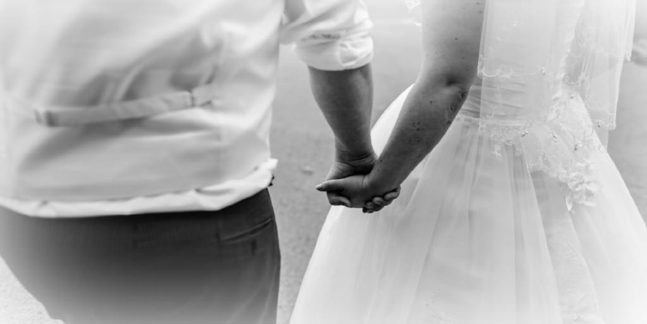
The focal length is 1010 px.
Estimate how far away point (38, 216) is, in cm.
161.1
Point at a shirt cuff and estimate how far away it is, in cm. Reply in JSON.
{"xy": [336, 50], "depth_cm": 174.8}
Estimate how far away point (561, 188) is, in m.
2.06
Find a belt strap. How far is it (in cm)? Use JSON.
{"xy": [124, 109], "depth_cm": 153.6}
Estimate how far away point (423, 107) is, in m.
1.89
